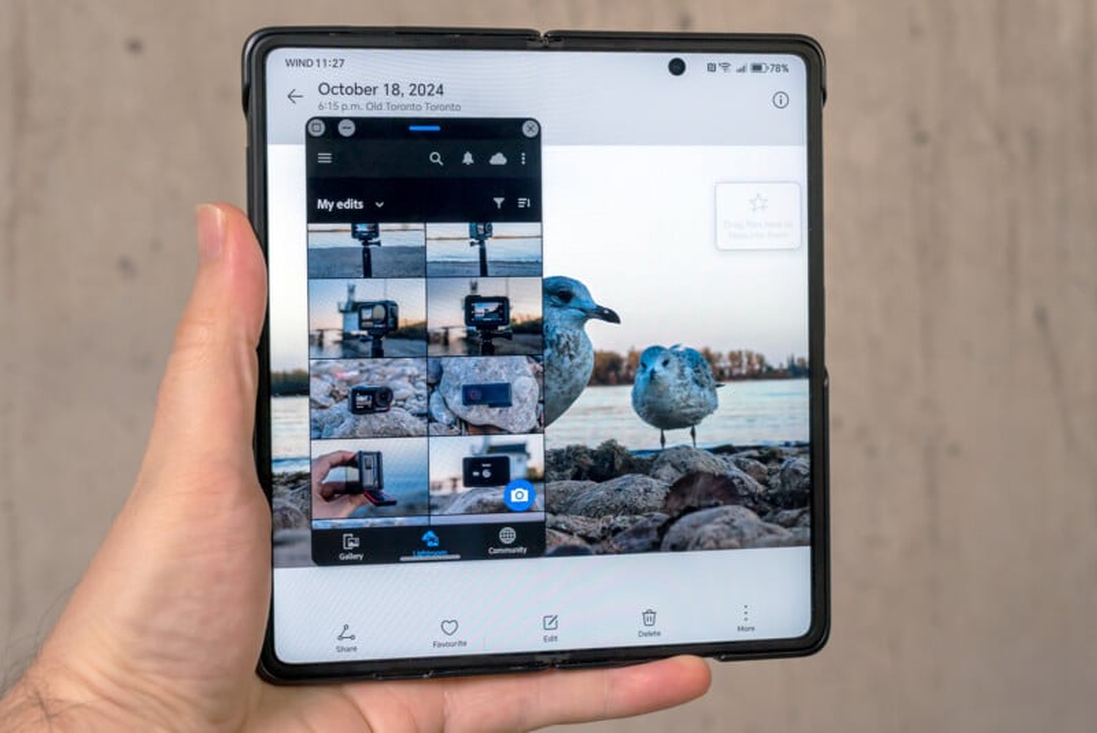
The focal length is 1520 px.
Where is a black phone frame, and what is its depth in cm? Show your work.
Position in the image: (813, 328)
Opposite edges: (490, 32), (643, 658)
Size in pixels = √((643 - 490)² + (658 - 32)²) = 644 px
True size ≈ 16.1 cm
Depth = focal length × true size / size in pixels = 1520 × 16.1 / 644 = 38.0 cm
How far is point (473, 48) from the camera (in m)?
0.378
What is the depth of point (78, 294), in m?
0.442
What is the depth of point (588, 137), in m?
0.379
